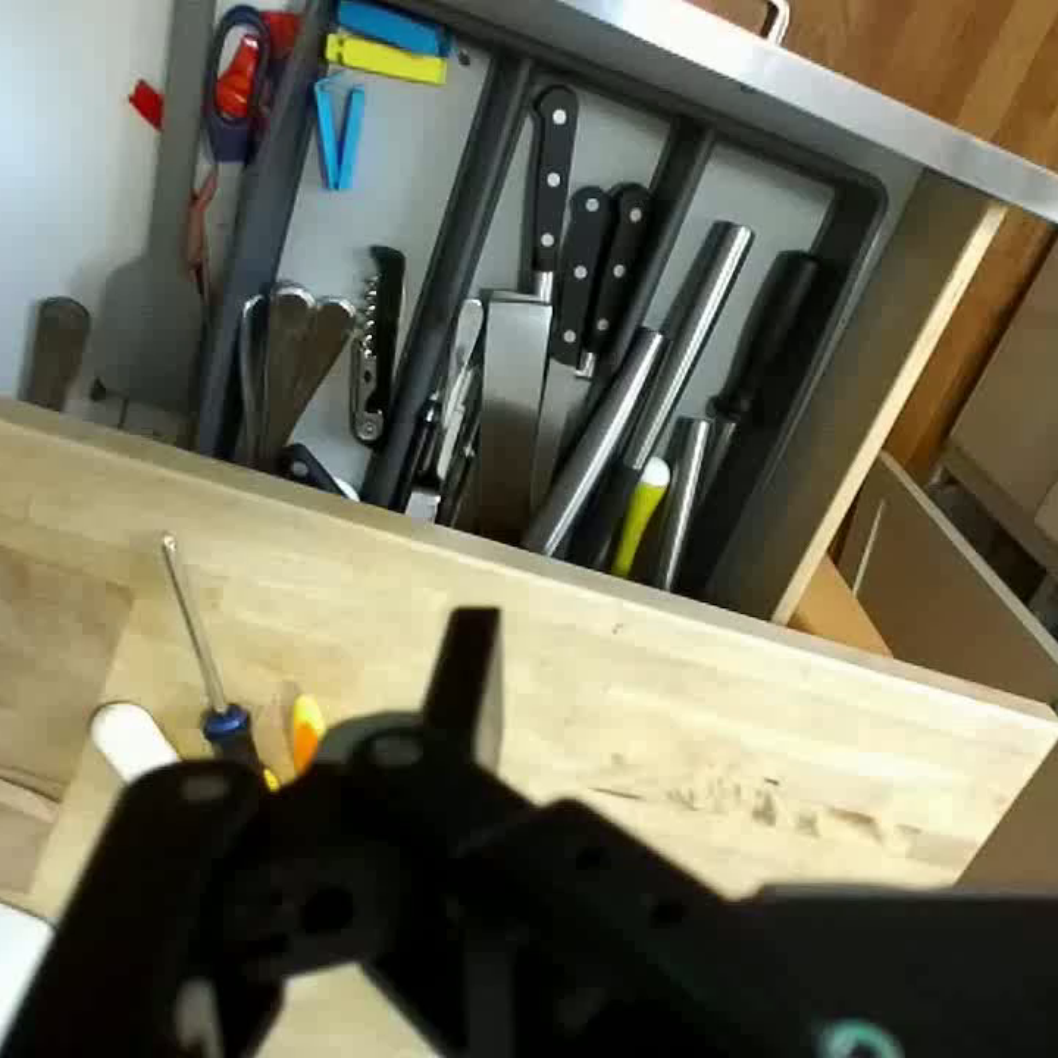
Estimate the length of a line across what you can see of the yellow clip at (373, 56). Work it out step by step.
True size ~ 6.2 cm
Endpoints: (326, 45), (445, 73)
Apparent size = sqrt((445 - 326)**2 + (73 - 45)**2) = 122 px
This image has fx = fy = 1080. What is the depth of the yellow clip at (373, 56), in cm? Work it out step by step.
Distance from the camera = focal length * true size / apparent size = 1080 * 6.2 / 122 = 54.9 cm
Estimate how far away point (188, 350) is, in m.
0.644
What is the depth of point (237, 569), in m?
0.513
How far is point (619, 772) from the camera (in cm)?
59.5
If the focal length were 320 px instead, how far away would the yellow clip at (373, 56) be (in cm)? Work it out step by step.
Distance from the camera = focal length * true size / apparent size = 320 * 6.2 / 122 = 16.3 cm
